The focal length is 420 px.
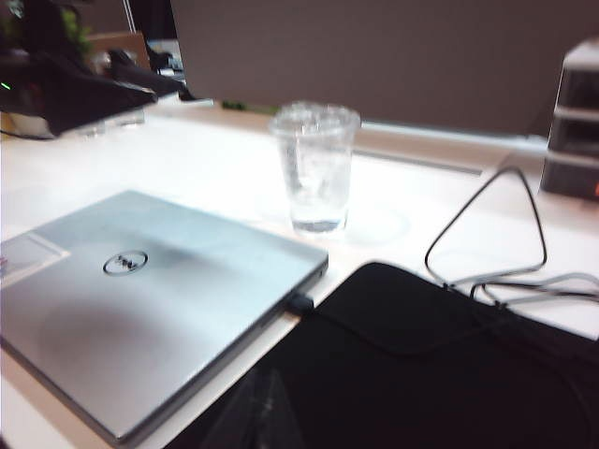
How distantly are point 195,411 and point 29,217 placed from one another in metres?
0.421

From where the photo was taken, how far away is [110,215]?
0.497 m

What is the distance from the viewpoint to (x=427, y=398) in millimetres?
264

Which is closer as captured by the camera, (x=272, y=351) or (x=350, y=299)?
(x=272, y=351)

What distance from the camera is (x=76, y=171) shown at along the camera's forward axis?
27.51 inches

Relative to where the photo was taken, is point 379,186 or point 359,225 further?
point 379,186

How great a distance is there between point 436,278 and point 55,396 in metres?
0.310

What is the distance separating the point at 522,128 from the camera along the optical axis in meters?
0.642

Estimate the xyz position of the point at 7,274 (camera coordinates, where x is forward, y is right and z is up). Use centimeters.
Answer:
(39.9, -27.9, -4.8)

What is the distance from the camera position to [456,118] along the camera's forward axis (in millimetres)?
694

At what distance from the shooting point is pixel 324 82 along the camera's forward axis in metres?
0.817

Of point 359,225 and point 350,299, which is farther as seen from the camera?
point 359,225

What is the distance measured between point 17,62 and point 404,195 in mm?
419

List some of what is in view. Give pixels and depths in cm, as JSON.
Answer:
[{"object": "cup", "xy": [317, 169], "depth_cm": 42.1}]

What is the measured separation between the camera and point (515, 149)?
65.7 cm

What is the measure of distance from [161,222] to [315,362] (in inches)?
10.37

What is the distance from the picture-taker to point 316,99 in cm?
84.5

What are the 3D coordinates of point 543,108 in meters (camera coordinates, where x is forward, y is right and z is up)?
(0.611, 0.341, 0.165)
